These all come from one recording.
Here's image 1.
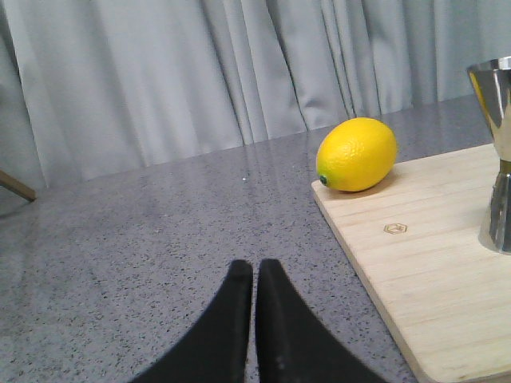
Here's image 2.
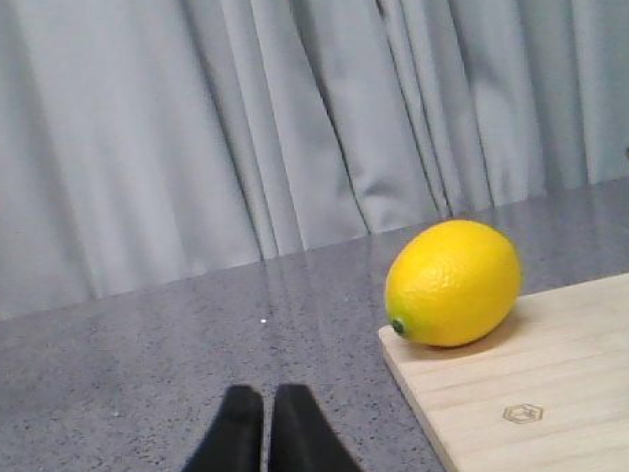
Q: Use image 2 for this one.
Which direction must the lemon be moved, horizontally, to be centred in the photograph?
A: Left
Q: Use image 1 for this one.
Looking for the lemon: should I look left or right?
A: Right
